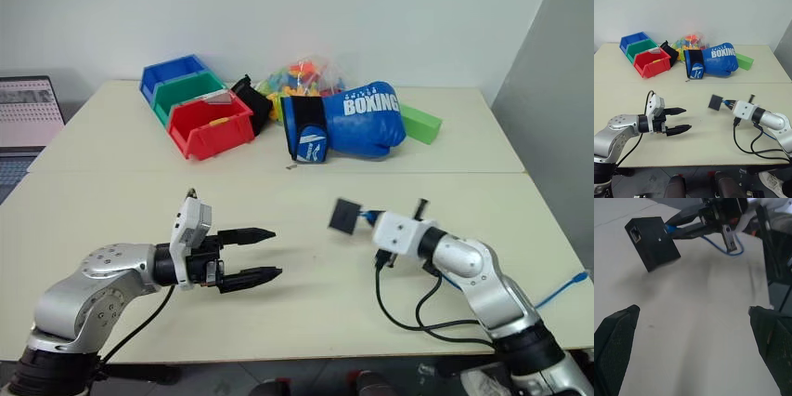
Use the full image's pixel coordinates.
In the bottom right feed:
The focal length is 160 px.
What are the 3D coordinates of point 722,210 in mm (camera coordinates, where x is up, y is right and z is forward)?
(115, 39, 218)

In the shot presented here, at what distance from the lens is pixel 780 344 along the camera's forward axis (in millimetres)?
73

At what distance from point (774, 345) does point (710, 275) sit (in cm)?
24.7

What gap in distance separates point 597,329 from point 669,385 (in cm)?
10.9

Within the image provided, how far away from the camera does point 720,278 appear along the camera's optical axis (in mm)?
319

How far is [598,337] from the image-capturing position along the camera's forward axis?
0.062 metres

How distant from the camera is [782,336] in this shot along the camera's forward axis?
0.072 meters

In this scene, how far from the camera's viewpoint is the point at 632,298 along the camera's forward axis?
213 mm

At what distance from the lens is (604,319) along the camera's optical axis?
0.242 ft

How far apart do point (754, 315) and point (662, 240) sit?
0.149m

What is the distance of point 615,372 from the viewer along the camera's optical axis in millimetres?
66

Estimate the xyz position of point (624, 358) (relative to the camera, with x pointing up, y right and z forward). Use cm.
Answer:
(-3.0, -3.3, 7.6)

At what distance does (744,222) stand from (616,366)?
236mm

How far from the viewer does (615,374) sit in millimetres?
66

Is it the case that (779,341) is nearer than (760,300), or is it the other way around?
(779,341)

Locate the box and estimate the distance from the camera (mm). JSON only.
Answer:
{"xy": [652, 243], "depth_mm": 187}

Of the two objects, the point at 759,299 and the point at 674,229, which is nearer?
the point at 674,229

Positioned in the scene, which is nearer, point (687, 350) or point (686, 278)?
point (687, 350)
